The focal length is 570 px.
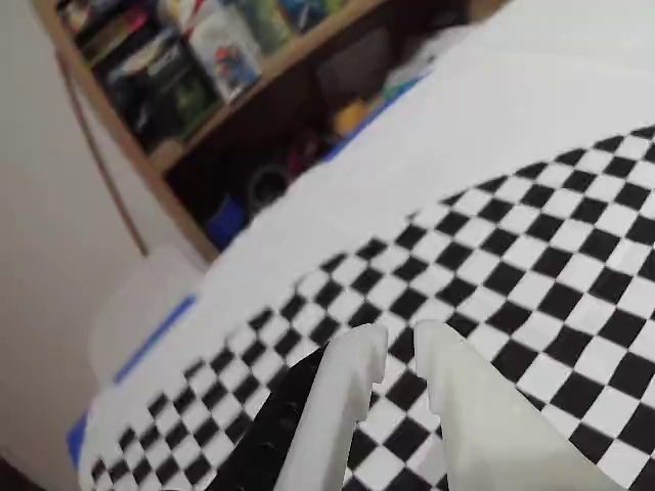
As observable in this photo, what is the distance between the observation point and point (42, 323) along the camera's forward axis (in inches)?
39.74

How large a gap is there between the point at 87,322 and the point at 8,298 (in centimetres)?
20.6

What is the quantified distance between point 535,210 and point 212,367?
0.796 feet

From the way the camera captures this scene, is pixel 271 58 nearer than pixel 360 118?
Yes

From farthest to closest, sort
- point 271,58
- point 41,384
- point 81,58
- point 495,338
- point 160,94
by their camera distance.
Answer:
point 41,384, point 271,58, point 160,94, point 81,58, point 495,338

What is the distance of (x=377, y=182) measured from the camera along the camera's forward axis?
1.414 feet

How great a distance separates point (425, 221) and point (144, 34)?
617 mm

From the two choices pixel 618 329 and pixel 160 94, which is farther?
pixel 160 94

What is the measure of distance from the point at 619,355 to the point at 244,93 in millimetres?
760

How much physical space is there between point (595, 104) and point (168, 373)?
379 mm

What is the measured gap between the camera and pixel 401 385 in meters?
0.287

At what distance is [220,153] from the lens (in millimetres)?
1151

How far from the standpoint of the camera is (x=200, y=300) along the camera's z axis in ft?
1.454

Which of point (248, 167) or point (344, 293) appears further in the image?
point (248, 167)

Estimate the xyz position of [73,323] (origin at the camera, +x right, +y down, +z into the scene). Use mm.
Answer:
(-645, 181, 1058)

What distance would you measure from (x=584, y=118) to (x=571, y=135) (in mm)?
21

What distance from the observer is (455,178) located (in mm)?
386

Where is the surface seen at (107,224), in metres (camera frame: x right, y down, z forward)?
(-0.537, -0.034, 1.049)

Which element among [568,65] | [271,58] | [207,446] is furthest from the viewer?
[271,58]

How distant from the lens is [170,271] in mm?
981

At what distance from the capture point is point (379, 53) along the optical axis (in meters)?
1.257

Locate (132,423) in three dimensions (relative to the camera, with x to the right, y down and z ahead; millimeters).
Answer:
(-182, 141, 377)

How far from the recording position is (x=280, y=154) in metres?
1.144
